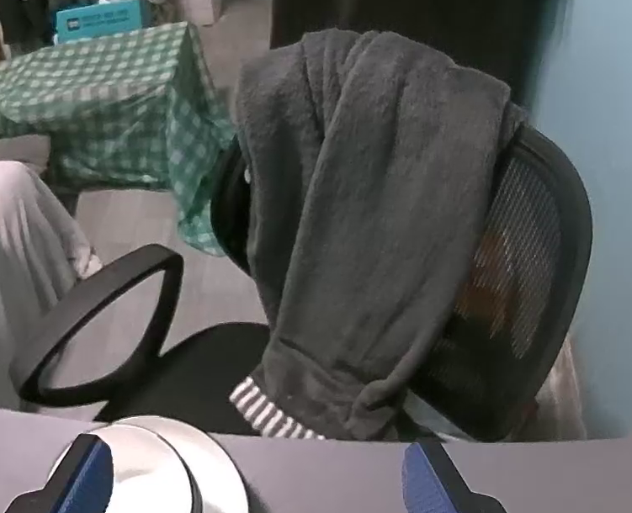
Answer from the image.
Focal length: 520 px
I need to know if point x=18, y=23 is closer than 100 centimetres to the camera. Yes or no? no
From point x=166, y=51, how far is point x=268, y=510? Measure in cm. about 142.1 centimetres
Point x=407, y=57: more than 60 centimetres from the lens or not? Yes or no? no
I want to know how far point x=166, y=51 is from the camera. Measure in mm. about 1463 millimetres
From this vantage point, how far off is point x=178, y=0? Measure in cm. about 212.4 centimetres
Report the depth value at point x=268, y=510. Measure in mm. about 396 millimetres
